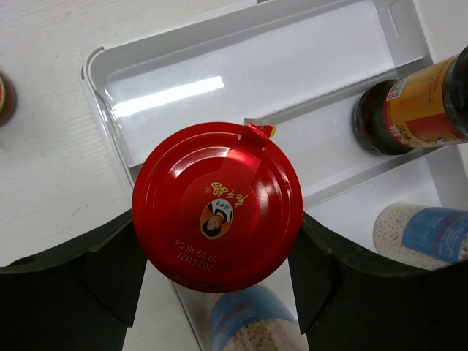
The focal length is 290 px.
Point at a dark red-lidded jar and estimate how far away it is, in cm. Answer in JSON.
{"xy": [216, 202], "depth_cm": 10.7}
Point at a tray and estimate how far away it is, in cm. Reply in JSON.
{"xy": [291, 63], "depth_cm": 25.6}
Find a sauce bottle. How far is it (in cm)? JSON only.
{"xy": [417, 111], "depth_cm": 19.2}
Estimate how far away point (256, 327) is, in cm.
16.0
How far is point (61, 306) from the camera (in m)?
0.071
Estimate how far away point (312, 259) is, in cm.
9.7
